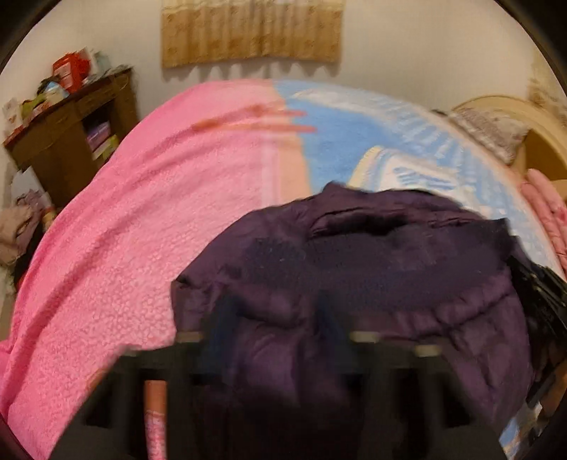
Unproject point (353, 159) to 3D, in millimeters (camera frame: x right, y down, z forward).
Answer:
(117, -128, 306)

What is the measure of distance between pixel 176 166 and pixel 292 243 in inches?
7.74

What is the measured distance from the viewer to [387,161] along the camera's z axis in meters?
0.320

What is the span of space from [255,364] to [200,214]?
154 millimetres

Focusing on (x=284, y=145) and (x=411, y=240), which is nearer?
(x=411, y=240)

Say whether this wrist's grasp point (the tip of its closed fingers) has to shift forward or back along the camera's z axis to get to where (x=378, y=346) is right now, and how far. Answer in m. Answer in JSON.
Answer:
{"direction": "back", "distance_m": 0.061}

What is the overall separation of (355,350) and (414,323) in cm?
8.3

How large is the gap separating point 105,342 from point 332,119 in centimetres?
51.0

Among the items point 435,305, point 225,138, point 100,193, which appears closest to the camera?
point 435,305

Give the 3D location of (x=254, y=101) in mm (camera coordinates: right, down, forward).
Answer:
(-52, -328, 431)

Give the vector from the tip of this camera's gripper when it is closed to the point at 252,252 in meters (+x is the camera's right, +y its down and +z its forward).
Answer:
(-0.016, -0.028, 0.018)

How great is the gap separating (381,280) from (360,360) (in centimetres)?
9.2

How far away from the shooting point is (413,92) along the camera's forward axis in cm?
130.1

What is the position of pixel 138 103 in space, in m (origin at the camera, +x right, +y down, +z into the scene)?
(-1.146, -1.157, 1.275)

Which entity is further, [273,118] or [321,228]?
[273,118]

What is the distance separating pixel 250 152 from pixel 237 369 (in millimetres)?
264

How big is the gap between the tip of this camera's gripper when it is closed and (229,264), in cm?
4.0

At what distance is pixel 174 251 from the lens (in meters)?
0.177

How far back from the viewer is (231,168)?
25.5 centimetres

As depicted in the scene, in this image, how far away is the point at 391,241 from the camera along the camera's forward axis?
170mm

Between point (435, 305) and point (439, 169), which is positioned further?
point (439, 169)

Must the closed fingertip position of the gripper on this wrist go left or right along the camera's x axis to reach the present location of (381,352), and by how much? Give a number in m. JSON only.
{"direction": "right", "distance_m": 0.038}

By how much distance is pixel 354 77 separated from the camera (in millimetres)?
1288

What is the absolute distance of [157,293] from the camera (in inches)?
6.05

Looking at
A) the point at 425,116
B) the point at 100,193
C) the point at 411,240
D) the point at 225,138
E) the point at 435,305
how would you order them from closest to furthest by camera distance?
the point at 435,305
the point at 411,240
the point at 100,193
the point at 225,138
the point at 425,116

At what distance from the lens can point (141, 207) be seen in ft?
0.666

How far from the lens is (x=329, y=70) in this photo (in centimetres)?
125.6
